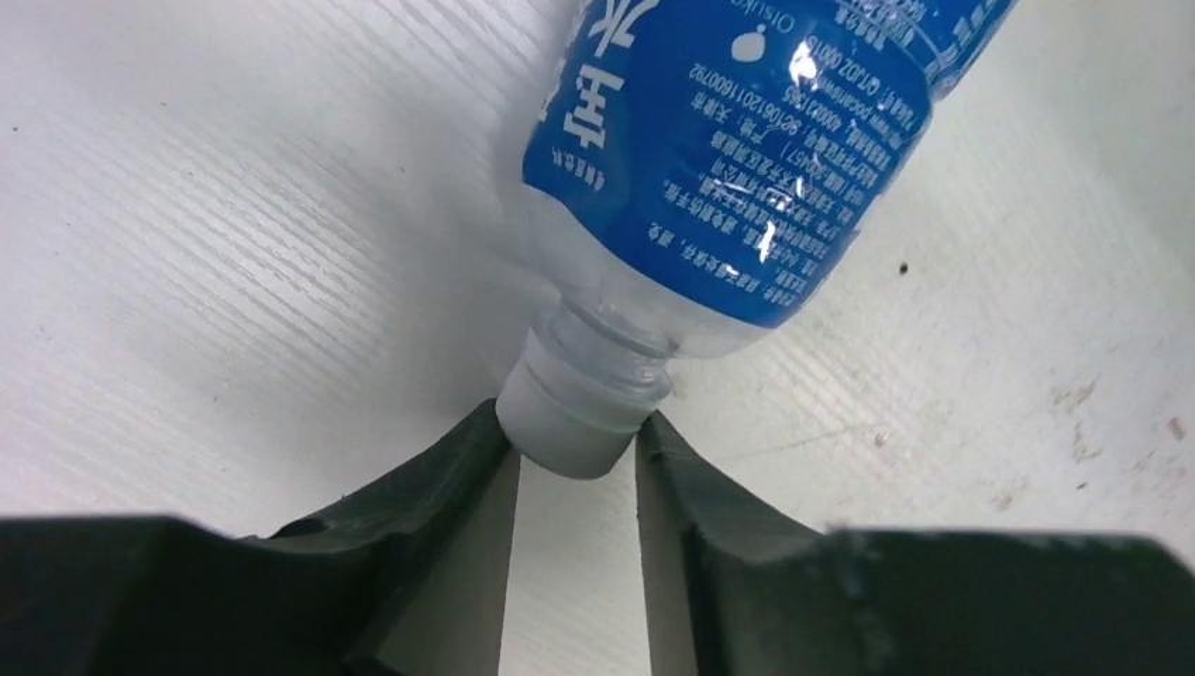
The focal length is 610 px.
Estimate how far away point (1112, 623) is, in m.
0.030
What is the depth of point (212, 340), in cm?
13.2
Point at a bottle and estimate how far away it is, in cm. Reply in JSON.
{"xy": [727, 133], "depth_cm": 8.8}
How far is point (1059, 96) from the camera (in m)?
0.159
